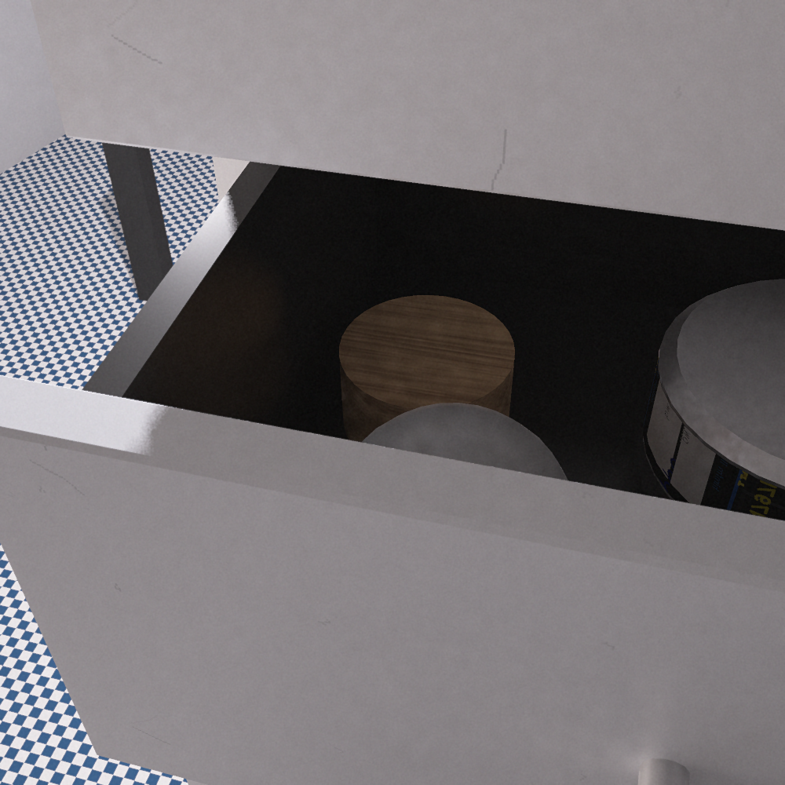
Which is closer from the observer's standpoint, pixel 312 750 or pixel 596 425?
pixel 312 750

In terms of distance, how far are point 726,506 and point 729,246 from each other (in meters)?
0.10

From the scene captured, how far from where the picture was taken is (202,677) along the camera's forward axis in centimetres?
18.0

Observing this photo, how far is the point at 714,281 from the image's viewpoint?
12.53 inches

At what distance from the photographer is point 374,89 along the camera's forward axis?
0.474 ft

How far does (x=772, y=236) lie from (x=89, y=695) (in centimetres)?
23.3

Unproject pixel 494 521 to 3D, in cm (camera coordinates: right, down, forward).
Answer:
(1.4, 1.7, 13.1)

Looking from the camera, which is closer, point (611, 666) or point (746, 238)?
point (611, 666)

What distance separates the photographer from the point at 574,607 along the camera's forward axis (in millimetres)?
137

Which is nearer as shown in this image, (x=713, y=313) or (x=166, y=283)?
(x=166, y=283)

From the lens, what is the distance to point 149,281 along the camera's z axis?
2.41 metres

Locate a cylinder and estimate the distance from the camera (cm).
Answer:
(422, 360), 27.1 cm

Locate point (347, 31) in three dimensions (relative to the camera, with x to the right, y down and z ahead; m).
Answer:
(-0.006, -0.051, 0.139)

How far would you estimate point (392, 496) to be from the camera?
135 mm

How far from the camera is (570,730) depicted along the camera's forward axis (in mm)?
158

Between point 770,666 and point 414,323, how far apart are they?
0.17 metres

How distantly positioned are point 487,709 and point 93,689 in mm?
83

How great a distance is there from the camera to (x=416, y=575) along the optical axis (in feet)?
0.46
